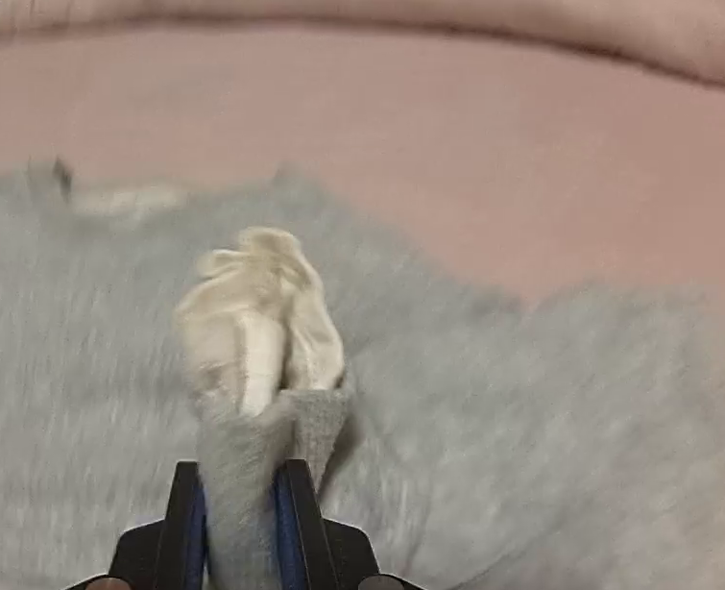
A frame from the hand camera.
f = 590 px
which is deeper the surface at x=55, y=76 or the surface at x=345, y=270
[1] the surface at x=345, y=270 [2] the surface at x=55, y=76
2
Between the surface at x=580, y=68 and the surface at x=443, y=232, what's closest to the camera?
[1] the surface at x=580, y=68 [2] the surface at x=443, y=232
2
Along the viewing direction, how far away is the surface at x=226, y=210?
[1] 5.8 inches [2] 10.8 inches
2
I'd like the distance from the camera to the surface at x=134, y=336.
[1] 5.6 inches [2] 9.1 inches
2
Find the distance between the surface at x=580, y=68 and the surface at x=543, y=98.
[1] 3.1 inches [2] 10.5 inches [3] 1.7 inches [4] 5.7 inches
1
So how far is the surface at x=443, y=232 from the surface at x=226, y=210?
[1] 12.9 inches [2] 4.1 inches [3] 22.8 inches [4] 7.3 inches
2
